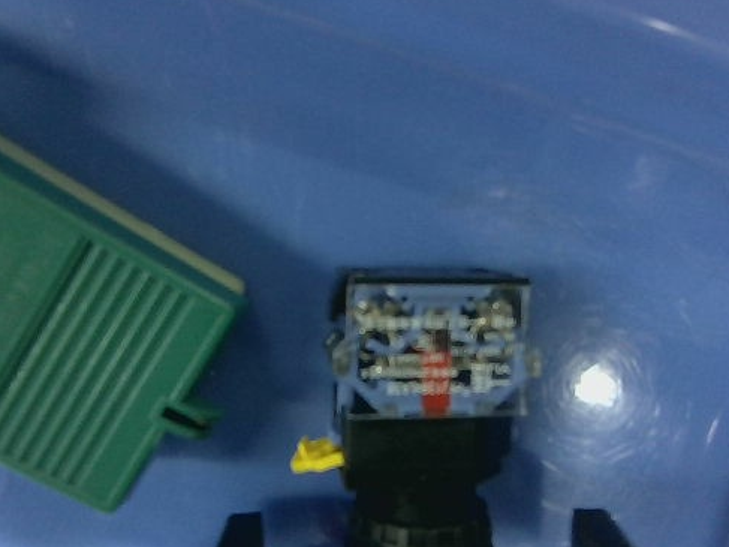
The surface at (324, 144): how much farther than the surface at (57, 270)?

31 mm

